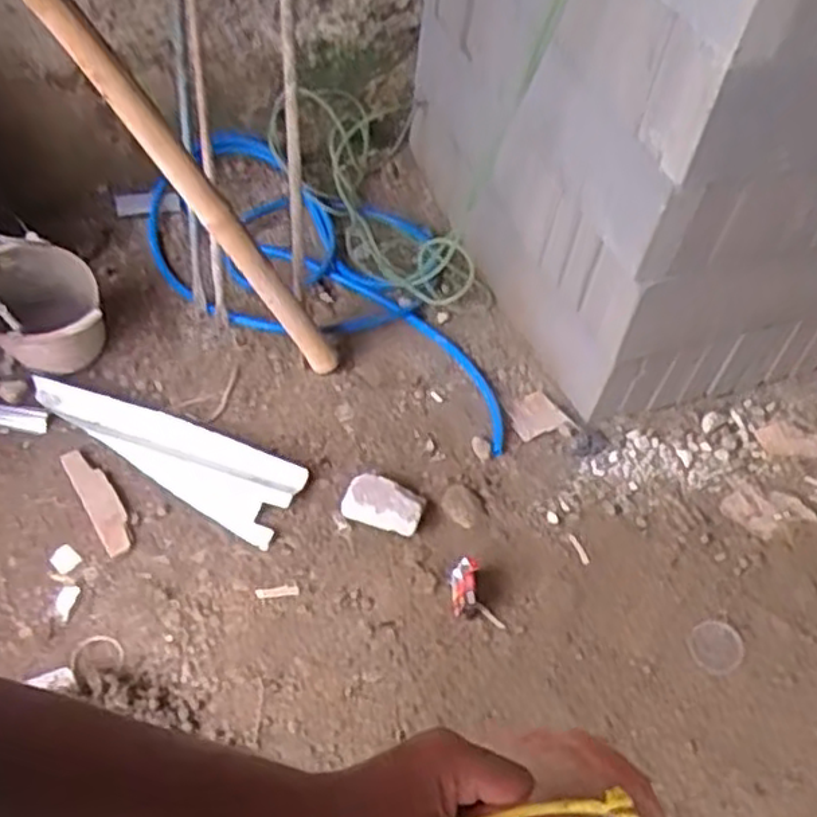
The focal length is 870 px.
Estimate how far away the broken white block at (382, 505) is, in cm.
165.7
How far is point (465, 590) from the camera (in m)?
1.554
